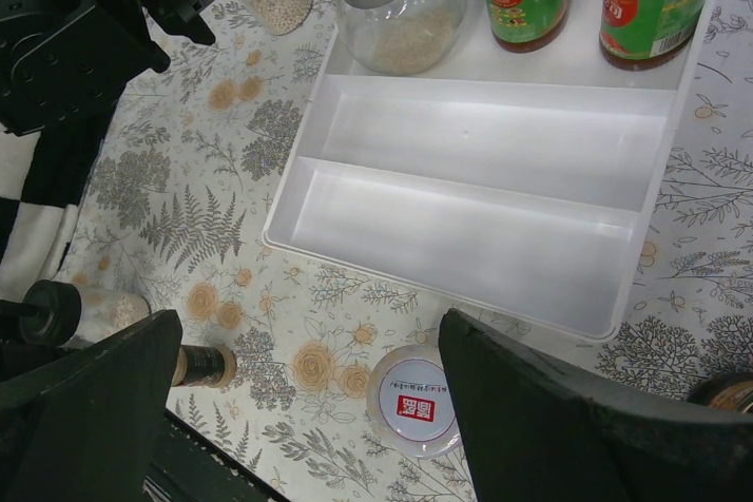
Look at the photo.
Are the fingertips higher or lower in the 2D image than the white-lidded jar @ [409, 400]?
In the 2D image, the fingertips appear higher than the white-lidded jar @ [409, 400].
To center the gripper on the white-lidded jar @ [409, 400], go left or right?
I'm going with right.
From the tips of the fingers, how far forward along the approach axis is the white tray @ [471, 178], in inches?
I'd say 7.8 in.
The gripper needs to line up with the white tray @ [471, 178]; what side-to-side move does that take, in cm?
Best guess: 12.9 cm to the right.
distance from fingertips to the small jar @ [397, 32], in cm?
That's about 28.4 cm.
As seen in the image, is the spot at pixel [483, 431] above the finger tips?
No.
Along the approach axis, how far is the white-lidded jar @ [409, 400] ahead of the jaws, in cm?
Looks like 2.0 cm.
